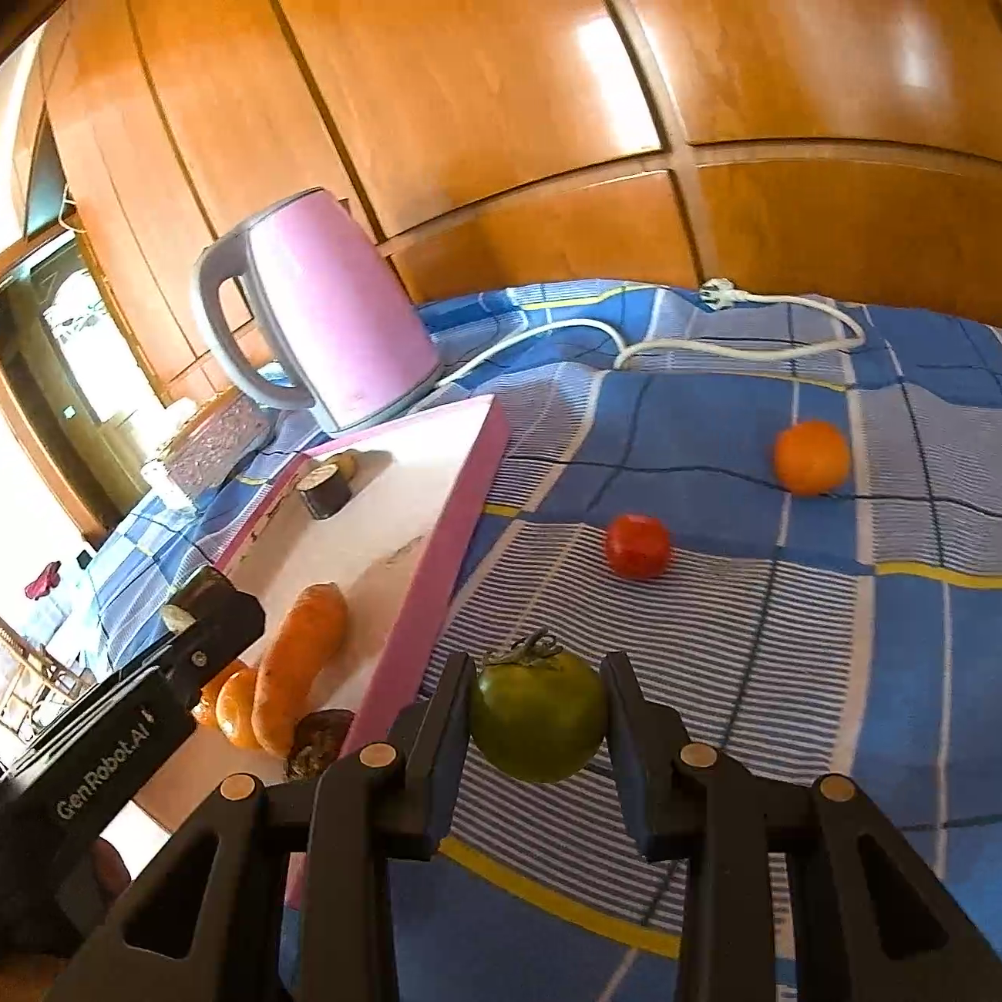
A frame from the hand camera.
vertically in the picture, does the red tomato near column 638, row 540 go down or up to reach the green fruit near column 536, row 701?
=> Down.
When the red tomato near column 638, row 540 is moved over to the green fruit near column 536, row 701, does it end up farther from the camera or closer to it?
=> Closer.
Is the red tomato near column 638, row 540 thinner than 6.6 centimeters in width?
=> Yes.
